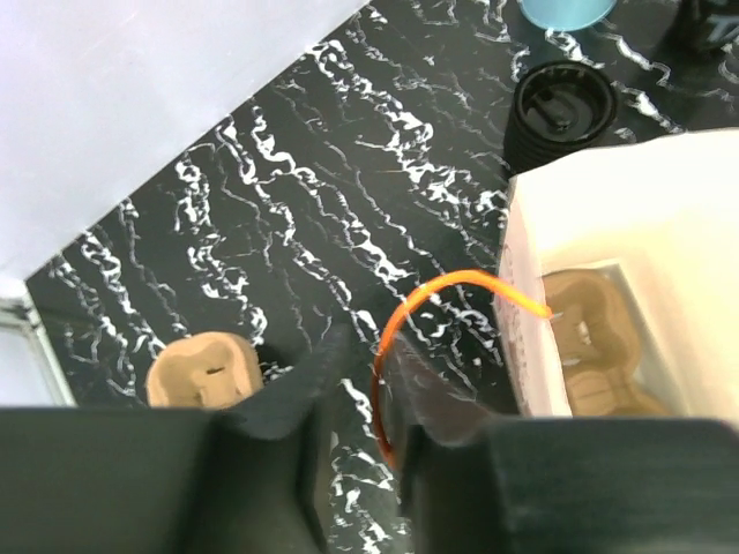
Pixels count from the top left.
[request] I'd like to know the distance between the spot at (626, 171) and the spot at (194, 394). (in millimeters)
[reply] They're about 434 millimeters apart.
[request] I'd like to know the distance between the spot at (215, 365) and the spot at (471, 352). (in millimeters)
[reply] They're about 264 millimeters apart.
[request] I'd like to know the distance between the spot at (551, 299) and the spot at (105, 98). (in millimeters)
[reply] They're about 505 millimeters apart.
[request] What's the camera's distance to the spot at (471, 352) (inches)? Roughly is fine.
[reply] About 18 inches.
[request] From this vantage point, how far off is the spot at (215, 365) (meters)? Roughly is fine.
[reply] Maybe 0.47 meters.
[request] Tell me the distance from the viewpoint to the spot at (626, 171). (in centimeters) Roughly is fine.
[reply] Depth: 21 centimeters.
